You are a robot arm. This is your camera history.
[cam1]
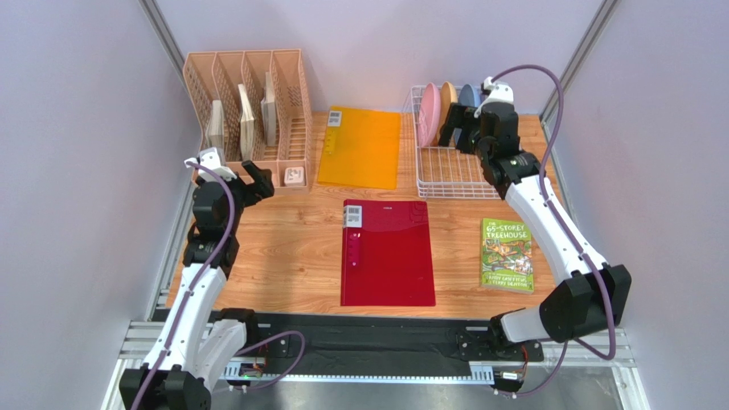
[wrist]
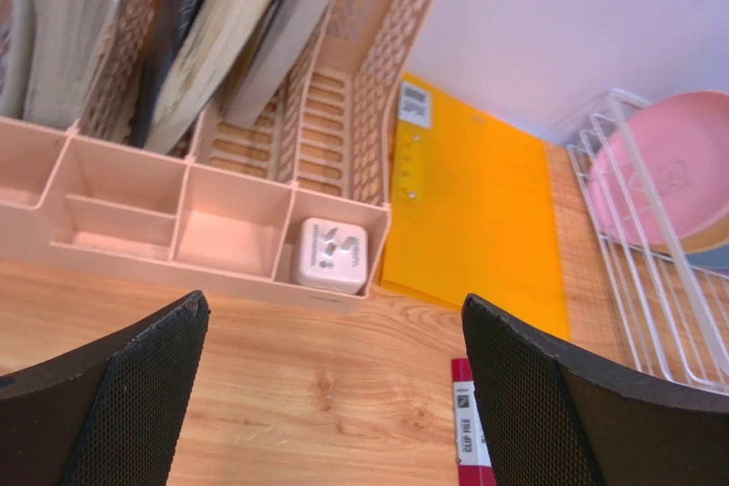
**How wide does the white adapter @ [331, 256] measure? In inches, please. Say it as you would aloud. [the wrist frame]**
two inches

